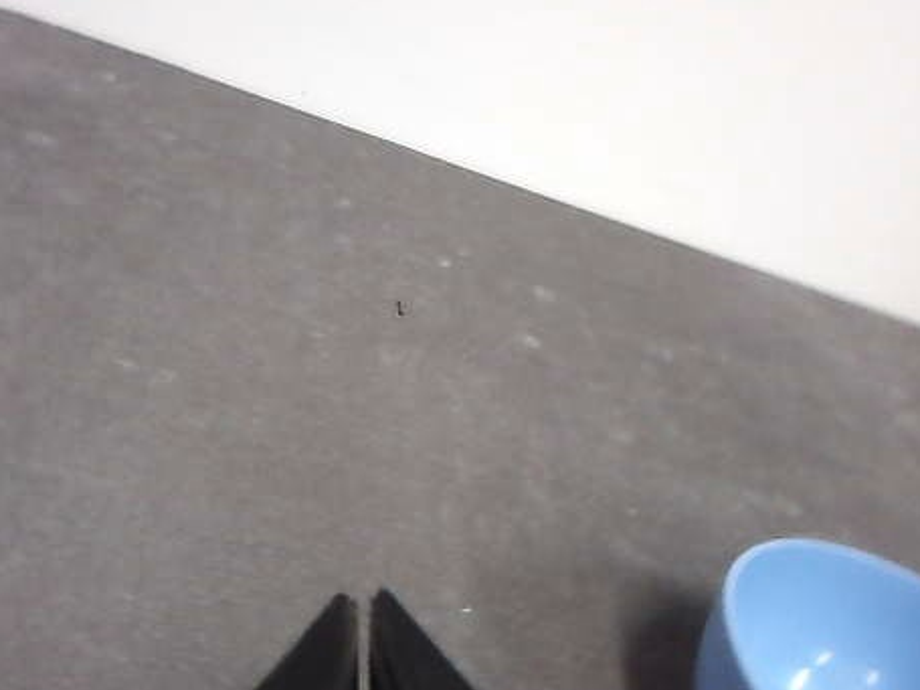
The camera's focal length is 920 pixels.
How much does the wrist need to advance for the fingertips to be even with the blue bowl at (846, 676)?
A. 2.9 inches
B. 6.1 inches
B. 6.1 inches
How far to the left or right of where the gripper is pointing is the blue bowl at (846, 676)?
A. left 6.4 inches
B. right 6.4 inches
B. right 6.4 inches
